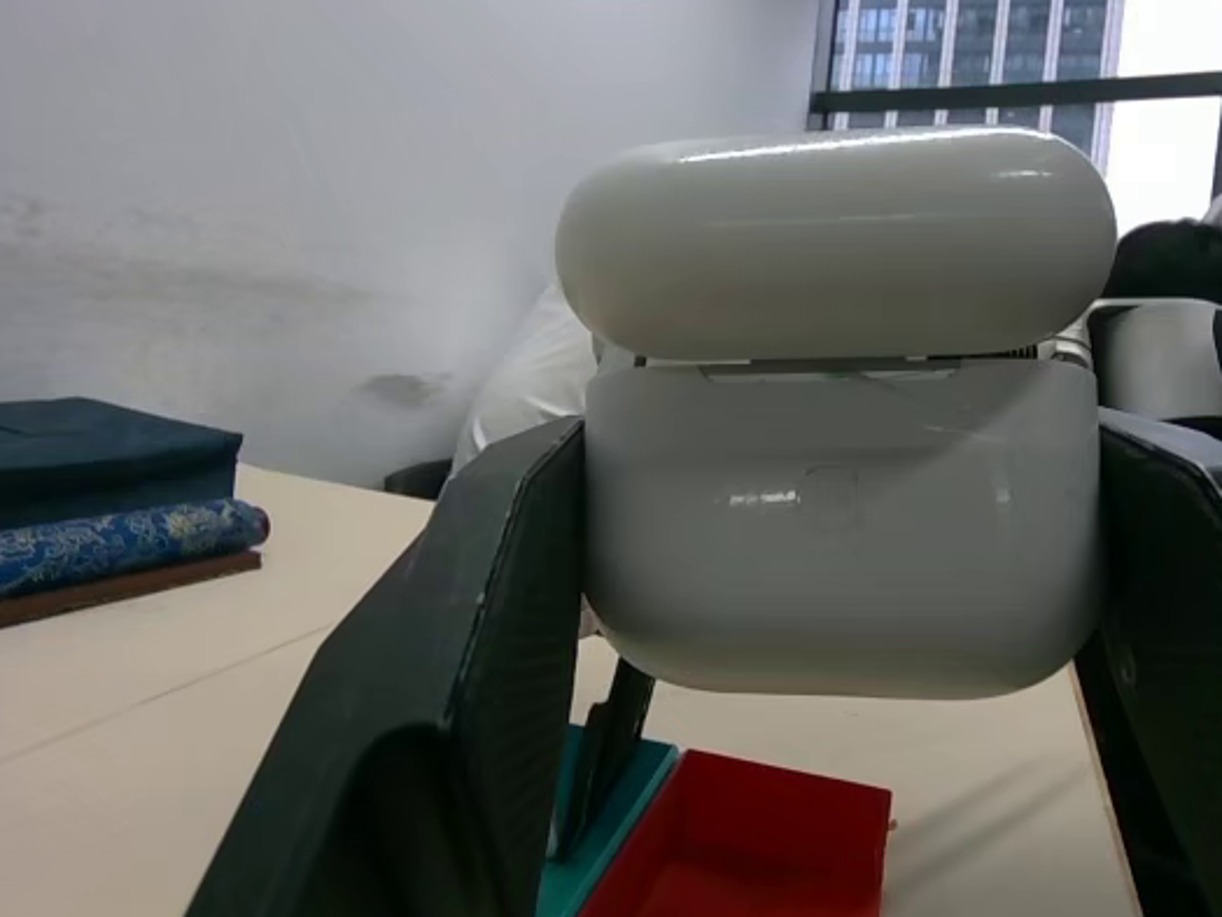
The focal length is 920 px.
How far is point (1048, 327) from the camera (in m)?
0.085
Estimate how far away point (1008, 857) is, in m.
0.346
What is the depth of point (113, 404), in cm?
79.0
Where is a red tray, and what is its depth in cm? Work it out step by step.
Location: (745, 845)
Edges: (628, 840), (885, 840)
Size in the image = 885 - 628 = 257 px
Real size ≈ 8.4 cm
Depth = focal length × real size / size in the image = 920 × 8.4 / 257 = 30.1 cm
